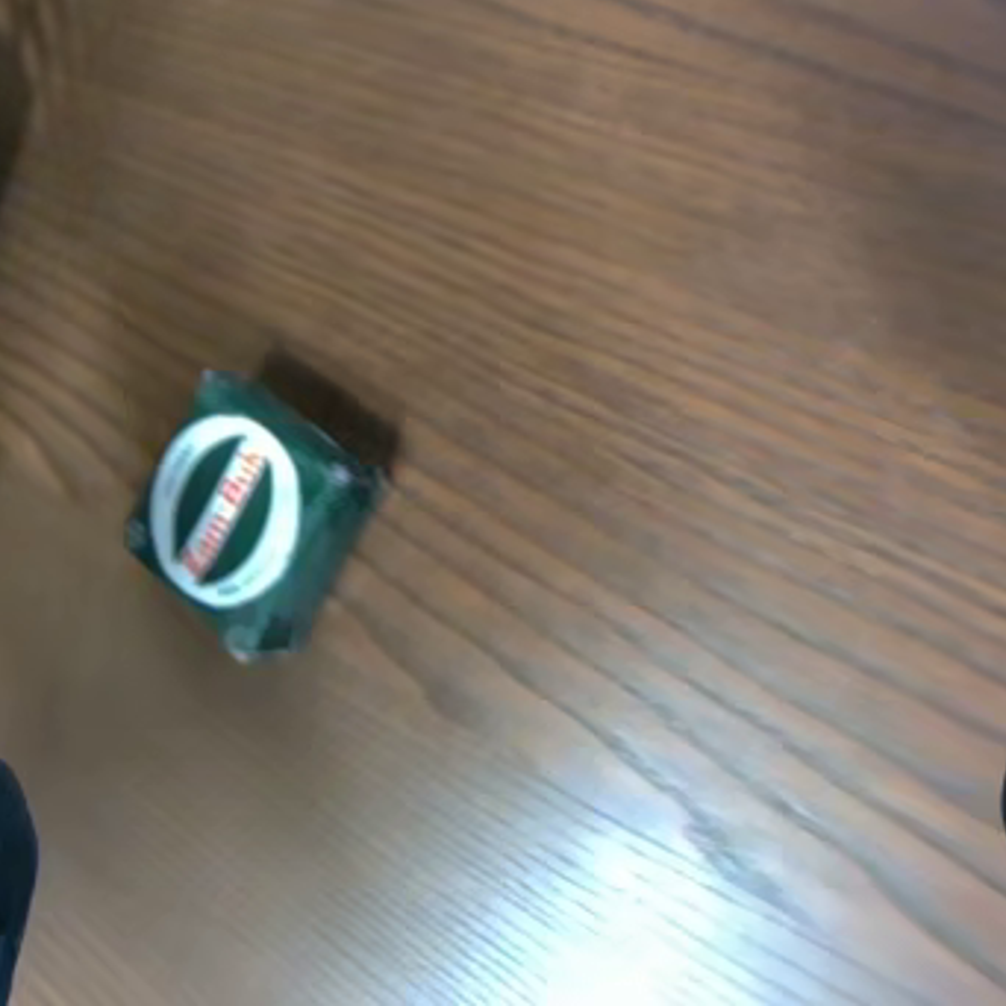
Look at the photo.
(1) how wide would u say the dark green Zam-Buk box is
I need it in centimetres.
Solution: About 6.4 centimetres
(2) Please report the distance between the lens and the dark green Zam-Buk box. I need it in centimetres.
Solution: About 27.4 centimetres
